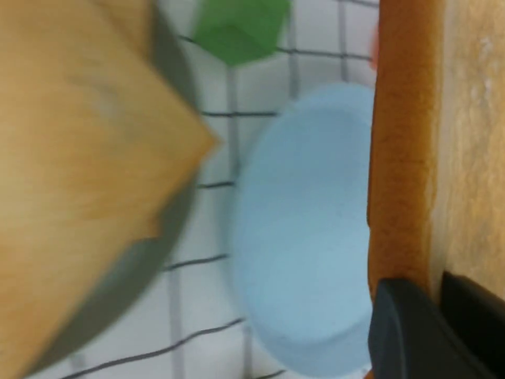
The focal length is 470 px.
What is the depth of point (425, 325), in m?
0.094
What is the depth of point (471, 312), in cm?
9.9
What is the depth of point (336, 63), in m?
0.328
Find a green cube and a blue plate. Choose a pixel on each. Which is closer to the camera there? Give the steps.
Green cube: pixel (238, 30), depth ≈ 23.3 cm
Blue plate: pixel (299, 228), depth ≈ 30.4 cm
Compare the depths: 23.3 < 30.4
Closer: green cube
